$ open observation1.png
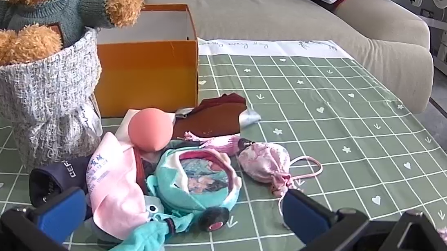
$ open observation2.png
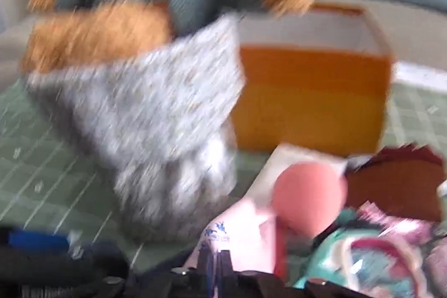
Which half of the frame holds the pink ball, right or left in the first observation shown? Left.
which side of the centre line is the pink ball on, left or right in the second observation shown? Right.
